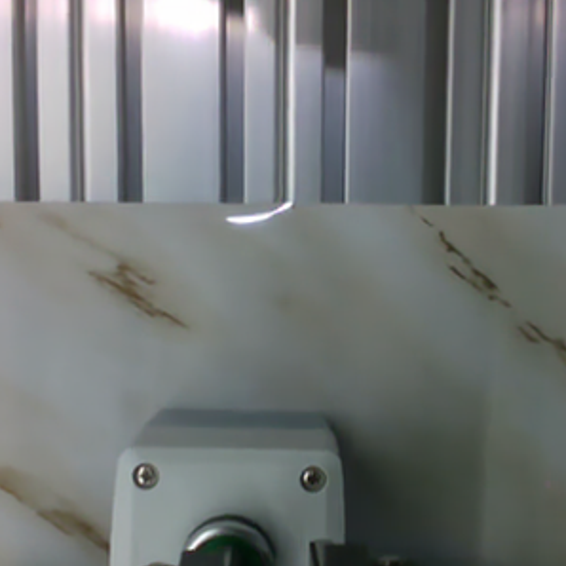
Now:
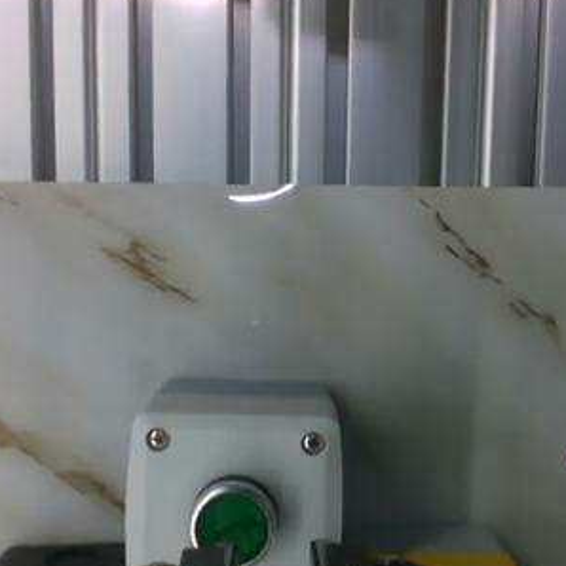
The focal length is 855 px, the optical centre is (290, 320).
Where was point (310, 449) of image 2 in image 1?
[310, 485]
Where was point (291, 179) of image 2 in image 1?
[287, 197]
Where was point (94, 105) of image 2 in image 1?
[80, 122]
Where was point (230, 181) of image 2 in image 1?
[223, 199]
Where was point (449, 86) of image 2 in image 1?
[452, 101]
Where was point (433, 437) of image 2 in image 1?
[440, 471]
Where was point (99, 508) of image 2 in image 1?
[84, 549]
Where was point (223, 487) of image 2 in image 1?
[216, 528]
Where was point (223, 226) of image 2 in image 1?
[216, 248]
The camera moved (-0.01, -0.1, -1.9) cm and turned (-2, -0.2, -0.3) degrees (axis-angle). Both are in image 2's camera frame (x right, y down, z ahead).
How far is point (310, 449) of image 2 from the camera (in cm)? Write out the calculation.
Match in image 1: (310, 485)
Lens distortion: small
Without the rotation = (310, 485) rotated by (2, 0.2, 0.3) degrees = (312, 454)
Shift in y = 454 - 449 = 5 px, too small to triangulate
Depth by eye ≈ 28.9 cm
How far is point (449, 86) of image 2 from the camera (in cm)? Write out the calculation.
Match in image 1: (452, 101)
Lens distortion: small
Without the rotation = (452, 101) rotated by (2, 0.2, 0.3) degrees = (458, 70)
Shift in y = 70 - 86 = -16 px
Pixels from centre = 70 - 320 = -250 px
Depth = (focal length · move down - pixels from centre · move ahead) / shift = (855 · (-0.1) - (-250) · (-1.9)) / (-16) = (-85.5 - 475) / (-16) = -560.5 / (-16) = 35.0 cm
